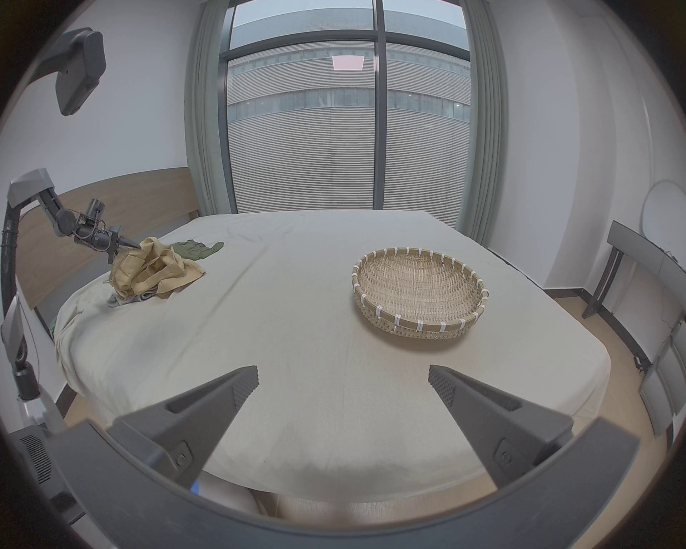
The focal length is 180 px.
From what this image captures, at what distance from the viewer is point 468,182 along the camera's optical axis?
1315 millimetres

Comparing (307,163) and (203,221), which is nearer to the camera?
(203,221)

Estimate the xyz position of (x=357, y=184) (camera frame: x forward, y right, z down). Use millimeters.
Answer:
(1589, 132, -820)

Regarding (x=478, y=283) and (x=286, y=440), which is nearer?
(x=286, y=440)

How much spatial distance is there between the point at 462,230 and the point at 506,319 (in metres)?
1.49

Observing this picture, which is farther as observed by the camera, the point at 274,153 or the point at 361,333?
the point at 274,153

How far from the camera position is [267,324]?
34.6cm

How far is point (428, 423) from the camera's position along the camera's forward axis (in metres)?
0.18

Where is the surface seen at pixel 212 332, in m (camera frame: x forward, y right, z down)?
(0.321, -0.266, 0.116)

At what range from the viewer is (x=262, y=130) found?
52.49 inches

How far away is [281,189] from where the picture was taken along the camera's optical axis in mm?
1591

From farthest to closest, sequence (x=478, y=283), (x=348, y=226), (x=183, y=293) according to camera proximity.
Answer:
(x=348, y=226), (x=183, y=293), (x=478, y=283)

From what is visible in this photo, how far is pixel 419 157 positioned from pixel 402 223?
0.88 m

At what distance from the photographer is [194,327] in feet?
1.07

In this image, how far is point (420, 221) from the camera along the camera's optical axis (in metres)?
1.07

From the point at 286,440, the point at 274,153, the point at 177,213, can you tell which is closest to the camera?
the point at 286,440

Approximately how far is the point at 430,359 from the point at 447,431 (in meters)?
0.12

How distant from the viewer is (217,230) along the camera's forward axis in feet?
3.18

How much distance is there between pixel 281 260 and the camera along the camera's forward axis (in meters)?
0.59

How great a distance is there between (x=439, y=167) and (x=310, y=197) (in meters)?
1.21

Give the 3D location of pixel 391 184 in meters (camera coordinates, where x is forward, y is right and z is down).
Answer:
(1.506, 0.425, -0.794)

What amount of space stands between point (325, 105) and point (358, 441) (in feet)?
6.46

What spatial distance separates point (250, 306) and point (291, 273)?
0.16m
